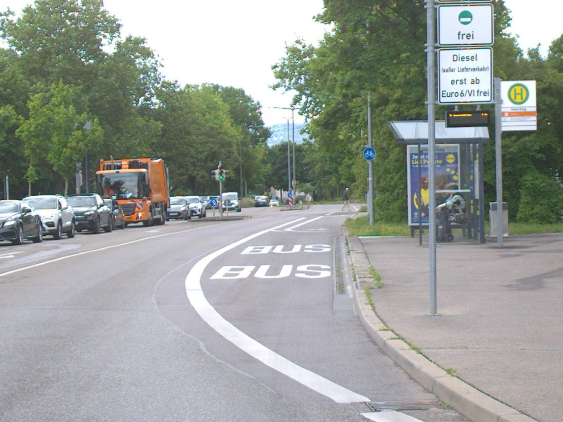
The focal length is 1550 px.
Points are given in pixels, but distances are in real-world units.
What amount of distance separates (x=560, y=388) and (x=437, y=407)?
887mm

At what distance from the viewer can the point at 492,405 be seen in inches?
389

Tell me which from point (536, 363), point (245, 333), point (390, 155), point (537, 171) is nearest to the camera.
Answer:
point (536, 363)

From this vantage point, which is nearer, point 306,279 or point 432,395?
point 432,395

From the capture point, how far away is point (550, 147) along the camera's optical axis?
46.0 metres

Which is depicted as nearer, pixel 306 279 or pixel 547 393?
pixel 547 393

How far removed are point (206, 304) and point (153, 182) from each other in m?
54.1

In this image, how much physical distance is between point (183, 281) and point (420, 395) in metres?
13.4

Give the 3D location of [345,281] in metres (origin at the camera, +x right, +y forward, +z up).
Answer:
(1.00, 24.45, -1.10)

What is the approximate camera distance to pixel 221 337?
15.6m

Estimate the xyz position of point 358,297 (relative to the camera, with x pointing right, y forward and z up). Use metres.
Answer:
(1.06, 21.36, -1.19)

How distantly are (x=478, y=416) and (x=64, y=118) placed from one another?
221 feet

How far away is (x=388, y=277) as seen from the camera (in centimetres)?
2247

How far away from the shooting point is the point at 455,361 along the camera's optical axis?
12237 mm

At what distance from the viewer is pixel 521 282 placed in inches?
847

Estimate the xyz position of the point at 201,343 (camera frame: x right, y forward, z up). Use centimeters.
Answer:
(-78, 1508, -128)

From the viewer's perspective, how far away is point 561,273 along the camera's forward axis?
2300 cm

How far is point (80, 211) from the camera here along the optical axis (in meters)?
56.3

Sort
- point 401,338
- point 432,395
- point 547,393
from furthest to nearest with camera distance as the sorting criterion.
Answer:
point 401,338 → point 432,395 → point 547,393

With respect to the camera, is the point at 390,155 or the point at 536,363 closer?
the point at 536,363

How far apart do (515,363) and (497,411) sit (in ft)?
8.78

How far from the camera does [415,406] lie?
10617 mm

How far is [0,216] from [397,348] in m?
31.3
